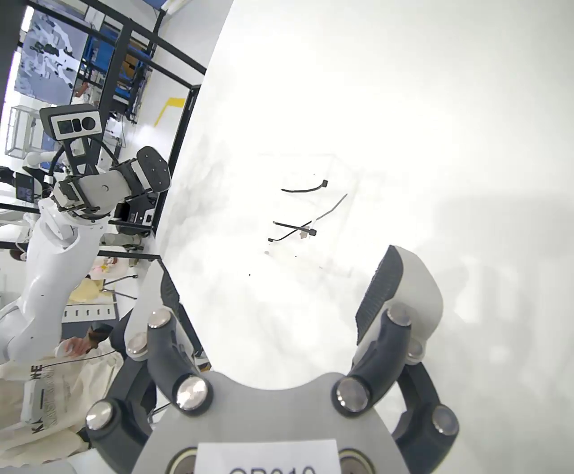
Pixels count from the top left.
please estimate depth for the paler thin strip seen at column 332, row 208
The paler thin strip seen at column 332, row 208 has a depth from the camera of 201mm.

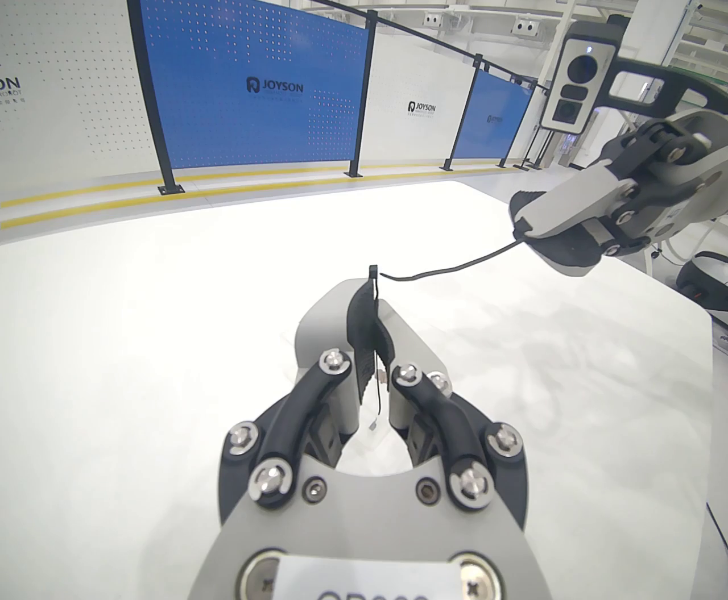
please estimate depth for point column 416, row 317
Point column 416, row 317 has a depth from the camera of 285mm.

